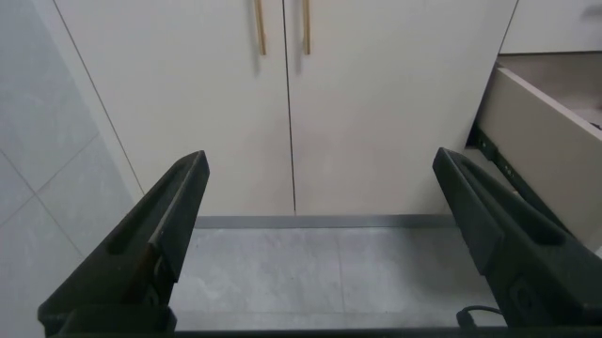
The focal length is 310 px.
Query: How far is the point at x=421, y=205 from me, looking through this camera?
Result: 86.1 cm
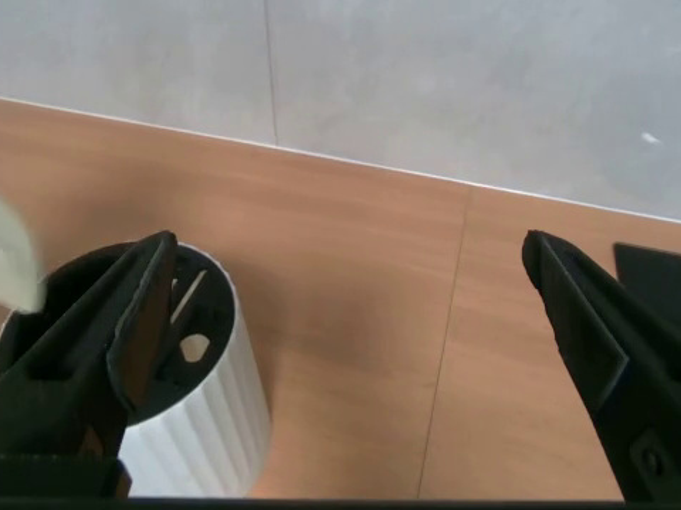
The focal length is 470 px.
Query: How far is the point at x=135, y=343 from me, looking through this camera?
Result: 8.7 cm
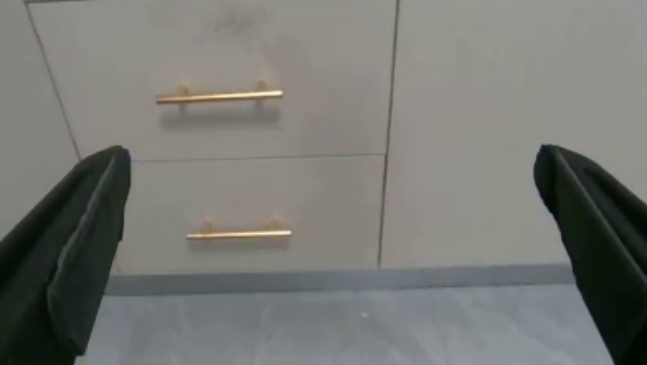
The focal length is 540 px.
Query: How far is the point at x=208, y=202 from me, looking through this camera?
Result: 79.2 cm
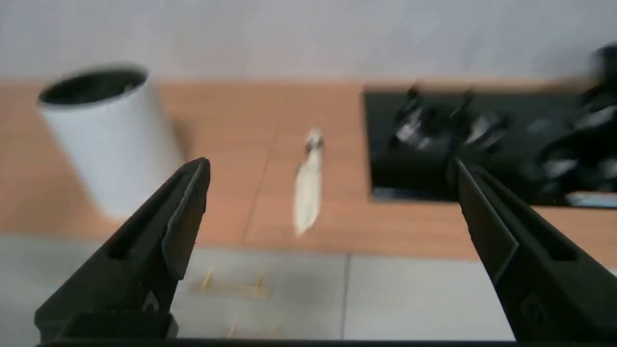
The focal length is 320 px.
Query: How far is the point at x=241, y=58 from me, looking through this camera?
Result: 89.5 cm
